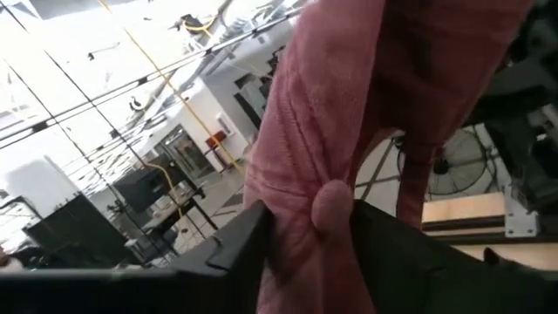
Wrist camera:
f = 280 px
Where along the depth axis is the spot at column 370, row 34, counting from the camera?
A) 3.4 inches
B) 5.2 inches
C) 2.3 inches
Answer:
A
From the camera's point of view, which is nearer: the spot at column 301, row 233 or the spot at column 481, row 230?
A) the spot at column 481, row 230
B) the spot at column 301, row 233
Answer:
B
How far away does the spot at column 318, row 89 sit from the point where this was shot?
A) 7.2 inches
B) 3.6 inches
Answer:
B
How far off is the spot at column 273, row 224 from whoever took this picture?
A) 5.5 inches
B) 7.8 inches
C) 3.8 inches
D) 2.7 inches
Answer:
C
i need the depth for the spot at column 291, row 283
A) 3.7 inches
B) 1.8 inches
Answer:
A
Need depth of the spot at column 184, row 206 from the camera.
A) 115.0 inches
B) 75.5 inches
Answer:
A
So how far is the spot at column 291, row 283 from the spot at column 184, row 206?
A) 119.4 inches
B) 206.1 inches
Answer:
A
